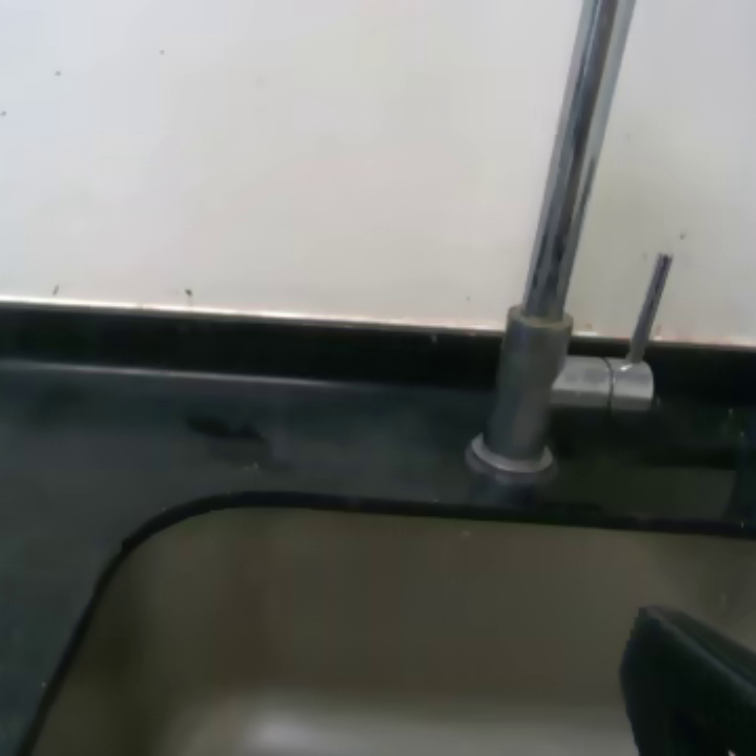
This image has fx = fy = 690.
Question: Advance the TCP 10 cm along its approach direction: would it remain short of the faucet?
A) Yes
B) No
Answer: A

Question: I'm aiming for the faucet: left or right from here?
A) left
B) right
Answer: B

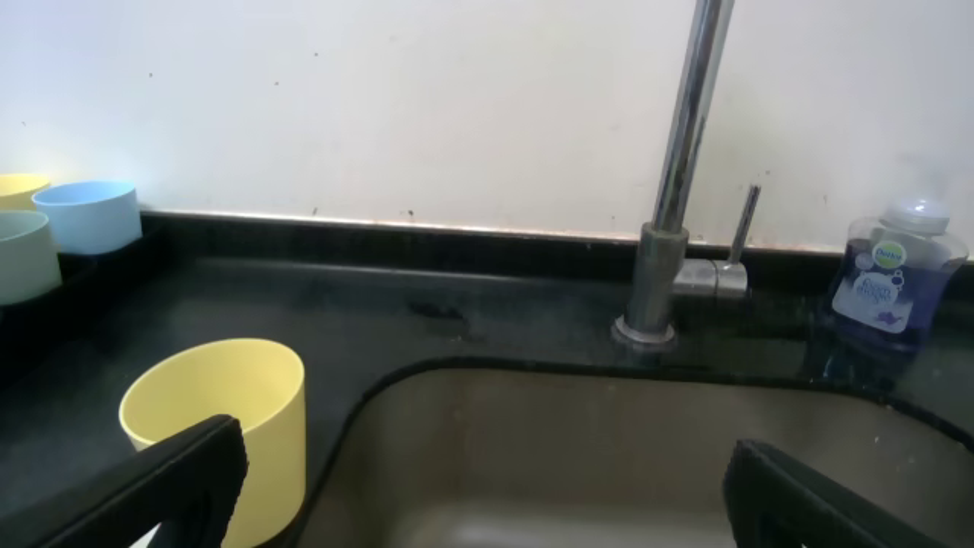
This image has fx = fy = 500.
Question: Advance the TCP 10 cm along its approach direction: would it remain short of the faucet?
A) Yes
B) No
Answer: A

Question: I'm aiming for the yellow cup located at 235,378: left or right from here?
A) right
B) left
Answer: B

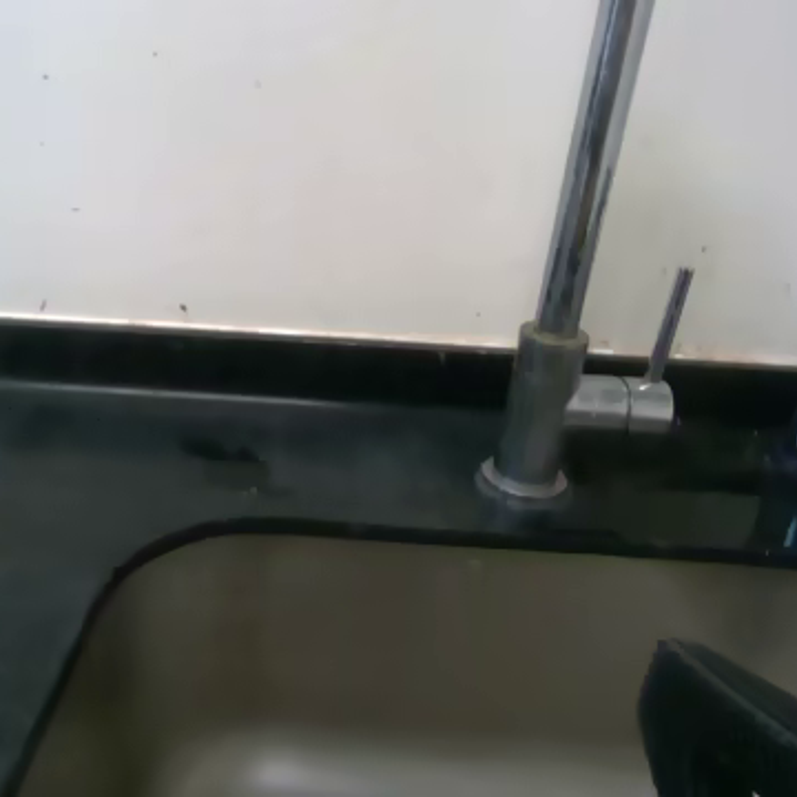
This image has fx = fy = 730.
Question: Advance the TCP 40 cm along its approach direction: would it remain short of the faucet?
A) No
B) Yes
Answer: A

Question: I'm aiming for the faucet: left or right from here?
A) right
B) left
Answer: A

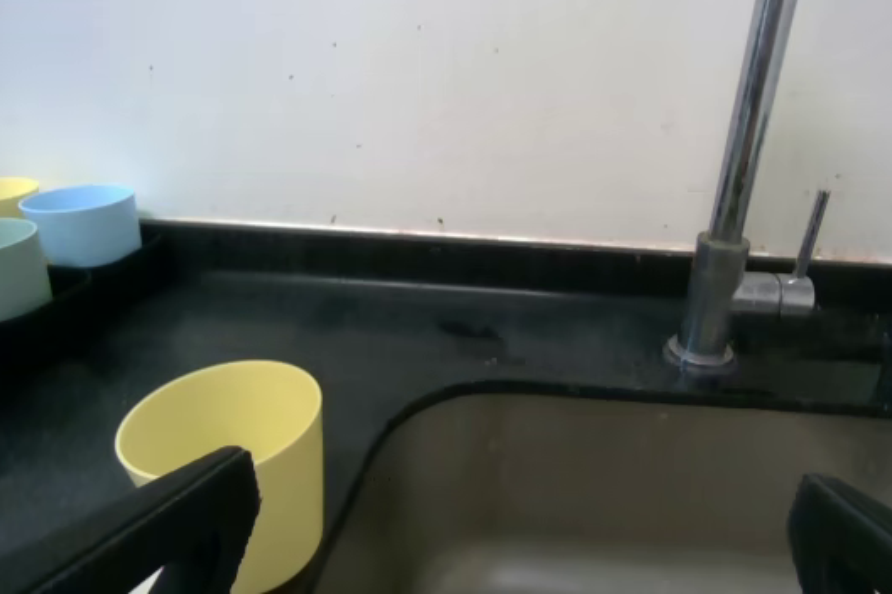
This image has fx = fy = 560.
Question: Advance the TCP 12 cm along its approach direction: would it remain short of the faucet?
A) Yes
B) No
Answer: A

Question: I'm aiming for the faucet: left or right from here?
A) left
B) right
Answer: B

